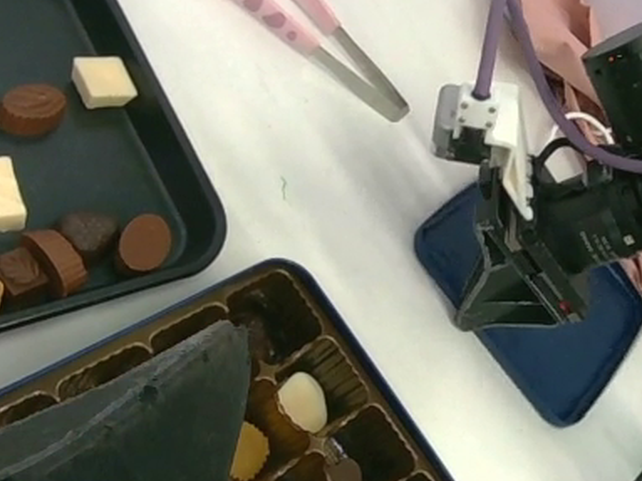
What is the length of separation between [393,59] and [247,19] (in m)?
0.13

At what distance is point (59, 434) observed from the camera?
95mm

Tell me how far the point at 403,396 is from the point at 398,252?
0.11 m

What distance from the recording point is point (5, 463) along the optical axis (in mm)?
86

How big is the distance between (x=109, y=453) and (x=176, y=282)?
0.33m

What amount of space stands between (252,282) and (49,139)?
0.14m

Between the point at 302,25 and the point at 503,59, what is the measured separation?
22.9cm

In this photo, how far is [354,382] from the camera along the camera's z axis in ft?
1.27

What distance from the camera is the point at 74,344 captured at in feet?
1.25

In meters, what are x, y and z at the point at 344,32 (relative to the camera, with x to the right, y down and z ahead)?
(0.021, -0.167, 0.591)

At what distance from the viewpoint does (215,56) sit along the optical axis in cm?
51.8

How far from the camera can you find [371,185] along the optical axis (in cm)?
52.9

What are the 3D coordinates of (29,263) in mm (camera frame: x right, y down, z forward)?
(-133, 11, 372)

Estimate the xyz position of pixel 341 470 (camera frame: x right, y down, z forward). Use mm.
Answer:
(12, 122, 389)

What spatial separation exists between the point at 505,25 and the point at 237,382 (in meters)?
0.67

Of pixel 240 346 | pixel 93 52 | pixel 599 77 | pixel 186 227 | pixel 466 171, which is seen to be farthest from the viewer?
pixel 466 171

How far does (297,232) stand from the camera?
47.8cm

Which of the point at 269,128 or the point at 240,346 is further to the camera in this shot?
the point at 269,128

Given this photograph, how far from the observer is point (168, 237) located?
0.41 m

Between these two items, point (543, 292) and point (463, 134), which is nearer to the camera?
point (463, 134)

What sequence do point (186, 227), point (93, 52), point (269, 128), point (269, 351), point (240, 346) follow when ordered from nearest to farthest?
point (240, 346) → point (269, 351) → point (186, 227) → point (93, 52) → point (269, 128)

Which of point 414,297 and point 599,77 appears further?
point 414,297

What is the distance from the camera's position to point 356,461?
1.302ft
